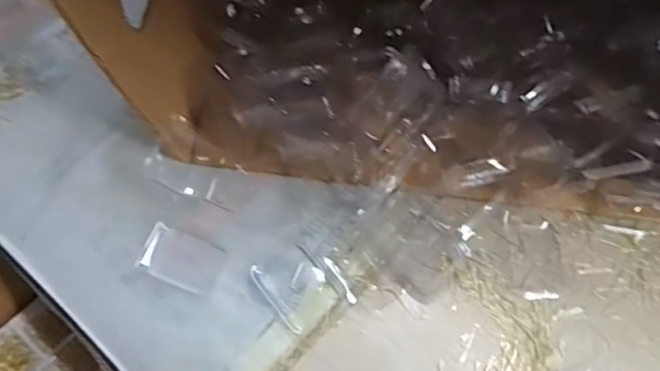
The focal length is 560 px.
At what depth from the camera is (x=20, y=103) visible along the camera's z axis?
637 millimetres

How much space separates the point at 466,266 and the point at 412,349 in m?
0.094

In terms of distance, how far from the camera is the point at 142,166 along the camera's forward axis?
59.2cm

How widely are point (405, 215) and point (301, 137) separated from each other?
5.04 inches

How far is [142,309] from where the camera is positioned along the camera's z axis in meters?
0.535

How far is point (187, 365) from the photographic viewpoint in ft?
1.678

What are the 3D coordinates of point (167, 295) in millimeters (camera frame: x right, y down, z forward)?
(-155, 104, 535)

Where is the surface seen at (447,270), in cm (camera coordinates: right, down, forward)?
(11.2, 8.1, 53.4)

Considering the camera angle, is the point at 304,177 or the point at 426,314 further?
the point at 304,177

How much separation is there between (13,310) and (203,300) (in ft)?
1.305

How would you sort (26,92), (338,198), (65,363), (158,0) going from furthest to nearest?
(65,363), (26,92), (338,198), (158,0)

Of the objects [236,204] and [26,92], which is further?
[26,92]

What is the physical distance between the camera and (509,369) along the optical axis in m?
0.495

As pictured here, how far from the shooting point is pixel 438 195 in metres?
0.569

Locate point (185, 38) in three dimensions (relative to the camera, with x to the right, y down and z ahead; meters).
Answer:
(-0.144, -0.146, 0.557)

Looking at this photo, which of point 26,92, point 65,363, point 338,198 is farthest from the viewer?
point 65,363

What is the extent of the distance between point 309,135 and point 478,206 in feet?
0.606

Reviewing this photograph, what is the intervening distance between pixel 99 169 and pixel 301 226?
0.226 meters

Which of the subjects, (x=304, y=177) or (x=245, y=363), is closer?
(x=245, y=363)

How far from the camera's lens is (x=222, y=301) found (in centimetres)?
52.9

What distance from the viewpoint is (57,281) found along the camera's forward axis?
0.551m

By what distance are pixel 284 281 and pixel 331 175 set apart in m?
0.118

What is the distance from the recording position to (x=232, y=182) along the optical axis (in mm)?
581
